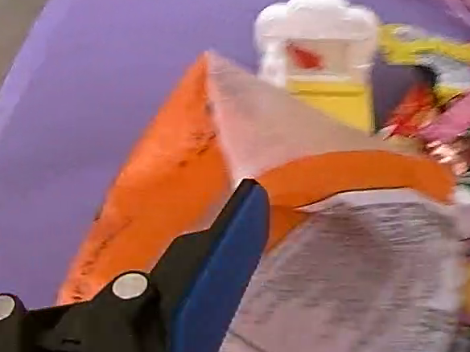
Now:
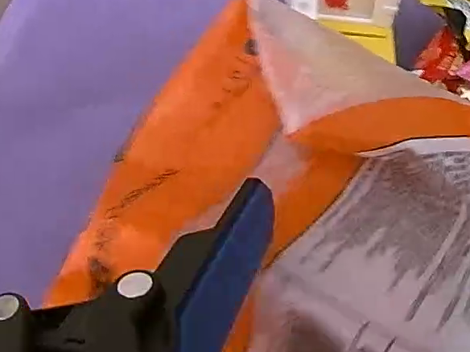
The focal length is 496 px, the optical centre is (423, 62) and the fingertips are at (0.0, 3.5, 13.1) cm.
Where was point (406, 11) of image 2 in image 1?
[381, 68]
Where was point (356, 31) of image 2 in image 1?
[328, 90]
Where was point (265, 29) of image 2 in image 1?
[220, 91]
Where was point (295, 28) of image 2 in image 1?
[248, 89]
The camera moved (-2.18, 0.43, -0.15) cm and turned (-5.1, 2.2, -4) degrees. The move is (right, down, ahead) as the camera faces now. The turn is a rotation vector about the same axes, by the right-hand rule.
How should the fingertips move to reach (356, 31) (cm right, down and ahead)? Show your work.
Same point in image 1: (328, 90)
Lens distortion: small
Without the rotation = (328, 90) rotated by (5.1, -2.2, 4) degrees = (308, 38)
Disparity in x = 308 - 356 = -48 px
Pixels from centre = 308 - 423 = -115 px
Depth = (focal length · move right - pixels from centre · move ahead) / disparity = (496 · (-2.18) - (-115) · (-0.15)) / (-48) = (-1081.28 - 17.25) / (-48) = -1098.53 / (-48) = 22.9 cm
Right of the camera = (x - centre x) · depth / focal length = (356 - 423) · 22.9 / 496 = -3.1 cm
Down from the camera = (y - centre y) · depth / focal length = (31 - 62) · 22.9 / 496 = -1.4 cm
Offset = (right, down, depth) - fingertips = (-3.1, -1.4, 22.9) - (0.0, 3.5, 13.1) = (-3.1, -4.9, 9.8) cm
Is that point where the fingertips would close? no
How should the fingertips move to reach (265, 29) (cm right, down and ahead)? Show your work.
Same point in image 1: (220, 91)
Lens distortion: too large to triangulate
Depth ≈ 15.2 cm
Right of the camera ≈ -5.0 cm
Down from the camera ≈ -1.1 cm
Offset = (right, down, depth) - fingertips = (-5.0, -1.1, 15.2) - (0.0, 3.5, 13.1) = (-5.0, -4.6, 2.1) cm
Is that point where the fingertips would close? no
